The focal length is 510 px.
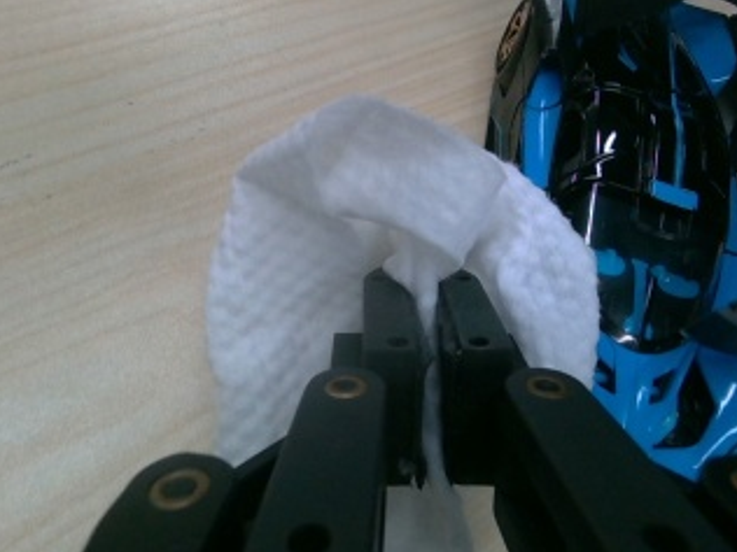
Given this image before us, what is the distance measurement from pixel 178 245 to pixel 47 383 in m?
0.037

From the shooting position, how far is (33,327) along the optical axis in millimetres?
99

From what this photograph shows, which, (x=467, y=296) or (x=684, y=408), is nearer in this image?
(x=467, y=296)

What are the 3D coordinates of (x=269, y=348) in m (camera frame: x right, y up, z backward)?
(-0.018, -0.013, -0.093)

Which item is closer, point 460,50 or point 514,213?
point 514,213

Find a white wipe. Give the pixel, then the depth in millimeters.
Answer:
(341, 229), 92 millimeters

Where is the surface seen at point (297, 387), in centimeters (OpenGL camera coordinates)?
(-1.3, -2.0, -9.2)

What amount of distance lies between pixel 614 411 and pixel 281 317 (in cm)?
6.5

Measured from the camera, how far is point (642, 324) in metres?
0.105

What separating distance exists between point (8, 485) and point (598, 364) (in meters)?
0.111

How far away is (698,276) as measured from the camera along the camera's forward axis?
4.33 inches

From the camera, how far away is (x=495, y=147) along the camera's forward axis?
13.5cm

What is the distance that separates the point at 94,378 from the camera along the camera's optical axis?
99mm

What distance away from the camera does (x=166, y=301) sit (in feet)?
0.353

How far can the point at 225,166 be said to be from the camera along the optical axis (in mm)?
121

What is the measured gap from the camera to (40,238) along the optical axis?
0.105m

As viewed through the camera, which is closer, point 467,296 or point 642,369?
point 467,296

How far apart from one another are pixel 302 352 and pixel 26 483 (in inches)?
2.15
